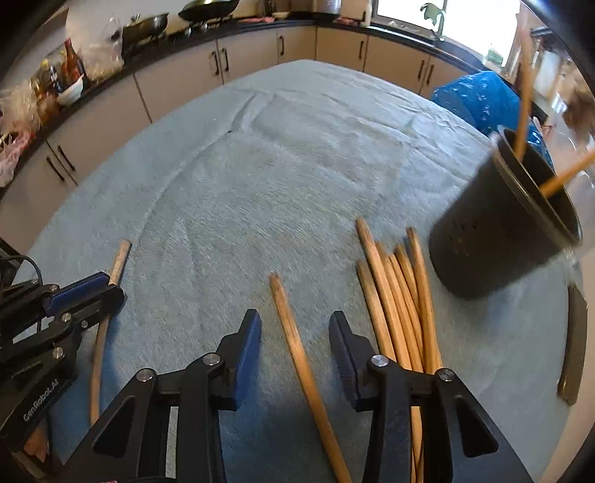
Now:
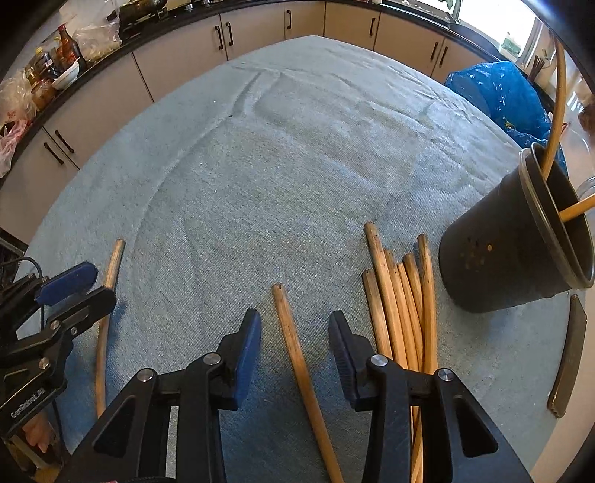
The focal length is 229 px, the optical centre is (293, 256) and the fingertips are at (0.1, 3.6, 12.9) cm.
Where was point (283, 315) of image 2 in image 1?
[280, 304]
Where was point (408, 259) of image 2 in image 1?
[399, 250]
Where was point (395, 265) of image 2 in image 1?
[387, 255]
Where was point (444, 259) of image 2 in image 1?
[434, 249]
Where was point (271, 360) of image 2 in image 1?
[270, 349]
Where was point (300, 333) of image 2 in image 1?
[297, 320]
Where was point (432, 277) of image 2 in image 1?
[424, 267]
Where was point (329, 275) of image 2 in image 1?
[323, 266]
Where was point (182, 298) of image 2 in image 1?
[182, 291]
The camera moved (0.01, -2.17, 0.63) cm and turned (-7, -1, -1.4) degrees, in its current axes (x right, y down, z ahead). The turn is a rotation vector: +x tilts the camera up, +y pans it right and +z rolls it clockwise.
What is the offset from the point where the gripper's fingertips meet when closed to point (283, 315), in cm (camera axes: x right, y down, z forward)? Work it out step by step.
In image 1: (280, 304)
Lens distortion: small
Without the rotation = (280, 304) rotated by (7, 1, 1.4) degrees = (283, 275)
Parallax in y = 275 − 315 = -40 px
Pixels from centre = 275 − 256 = 19 px
Depth = (focal length × move down − pixels from centre × move ahead) / parallax = (229 × (-2.17) − 19 × 0.63) / (-40) = (-496.93 − 11.97) / (-40) = -508.9 / (-40) = 12.7 cm
Right of the camera = (x − centre x) × depth / focal length = (283 − 293) × 12.7 / 229 = -0.6 cm
Down from the camera = (y − centre y) × depth / focal length = (315 − 256) × 12.7 / 229 = 3.3 cm
Offset = (right, down, depth) − fingertips = (-0.6, 3.3, 12.7) − (0.1, 3.6, 12.9) = (-0.7, -0.3, -0.2) cm
Between the fingers? yes
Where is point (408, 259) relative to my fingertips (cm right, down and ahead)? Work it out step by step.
In image 1: (399, 250)
Lens distortion: small
Without the rotation = (399, 250) rotated by (7, 1, 1.4) degrees = (405, 224)
Parallax in y = 224 − 259 = -35 px
Pixels from centre = 224 − 256 = -32 px
Depth = (focal length × move down − pixels from centre × move ahead) / parallax = (229 × (-2.17) − (-32) × 0.63) / (-35) = (-496.93 − (-20.16)) / (-35) = -476.77 / (-35) = 13.6 cm
Right of the camera ≈ 7.5 cm
Down from the camera ≈ 0.2 cm
Offset = (right, down, depth) − fingertips = (7.5, 0.2, 13.6) − (0.1, 3.6, 12.9) = (7.4, -3.4, 0.7) cm
Between the fingers? no
